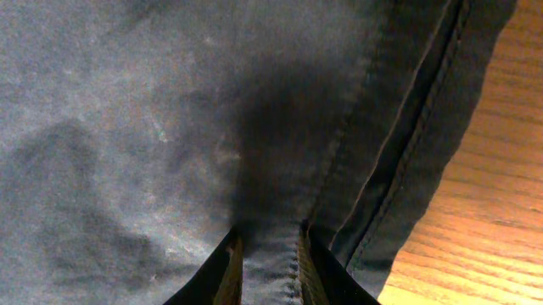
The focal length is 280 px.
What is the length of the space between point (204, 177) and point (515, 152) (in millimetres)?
94

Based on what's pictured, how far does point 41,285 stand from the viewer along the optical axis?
11.0cm

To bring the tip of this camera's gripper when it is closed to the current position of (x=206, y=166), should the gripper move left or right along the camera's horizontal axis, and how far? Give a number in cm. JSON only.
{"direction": "left", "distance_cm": 2.1}

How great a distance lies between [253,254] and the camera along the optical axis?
0.097m

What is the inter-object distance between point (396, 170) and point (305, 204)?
1.19 inches

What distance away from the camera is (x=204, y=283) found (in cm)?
6.3

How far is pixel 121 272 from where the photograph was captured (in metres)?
0.105

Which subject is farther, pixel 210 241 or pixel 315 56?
pixel 210 241

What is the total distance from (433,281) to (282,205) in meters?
0.058

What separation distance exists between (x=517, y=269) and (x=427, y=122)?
0.060 m

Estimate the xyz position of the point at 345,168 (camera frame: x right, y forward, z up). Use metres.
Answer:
(0.024, 0.085, -0.005)

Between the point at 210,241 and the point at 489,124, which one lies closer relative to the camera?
the point at 489,124

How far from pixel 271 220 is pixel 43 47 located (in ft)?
0.291

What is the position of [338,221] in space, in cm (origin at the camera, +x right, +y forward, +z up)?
(2.2, 8.9, -2.3)

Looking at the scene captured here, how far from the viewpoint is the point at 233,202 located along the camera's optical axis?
93 mm

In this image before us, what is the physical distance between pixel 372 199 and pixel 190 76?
68 mm

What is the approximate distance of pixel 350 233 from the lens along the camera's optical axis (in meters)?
0.089

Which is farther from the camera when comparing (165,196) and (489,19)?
(165,196)

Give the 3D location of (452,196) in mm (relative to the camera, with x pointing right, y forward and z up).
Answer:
(56, 84, -14)

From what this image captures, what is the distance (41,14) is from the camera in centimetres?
7.9

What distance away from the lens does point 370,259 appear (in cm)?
9.2

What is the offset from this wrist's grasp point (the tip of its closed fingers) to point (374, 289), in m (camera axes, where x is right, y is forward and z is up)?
(0.037, 0.001, -0.014)

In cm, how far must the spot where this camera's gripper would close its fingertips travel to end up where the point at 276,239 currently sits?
0.5

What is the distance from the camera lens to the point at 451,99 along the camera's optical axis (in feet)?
0.247
